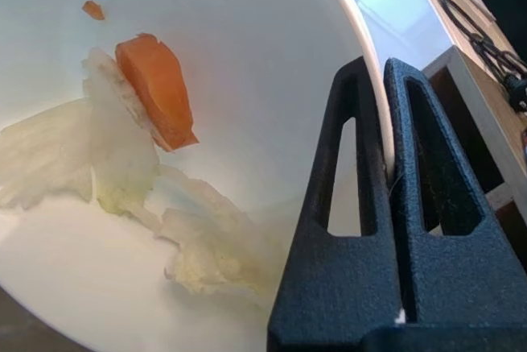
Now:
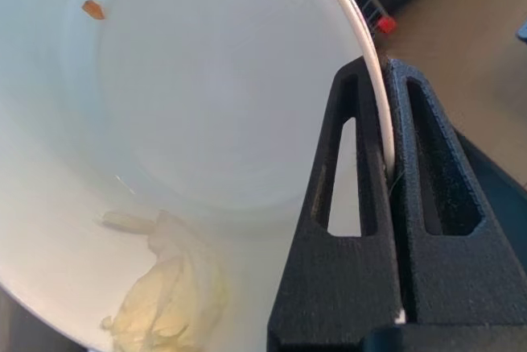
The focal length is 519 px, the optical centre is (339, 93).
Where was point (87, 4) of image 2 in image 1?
moved
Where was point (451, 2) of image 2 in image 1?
out of view
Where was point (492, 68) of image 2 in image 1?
out of view
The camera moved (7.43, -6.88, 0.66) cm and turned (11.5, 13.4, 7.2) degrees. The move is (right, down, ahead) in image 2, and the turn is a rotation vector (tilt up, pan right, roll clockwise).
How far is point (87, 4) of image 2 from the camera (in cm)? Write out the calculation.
In image 1: it moved, so can't triangulate
Estimated depth ~ 15.2 cm
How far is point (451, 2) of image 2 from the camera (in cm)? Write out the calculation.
In image 1: out of view, so can't triangulate
Estimated depth ~ 116.3 cm
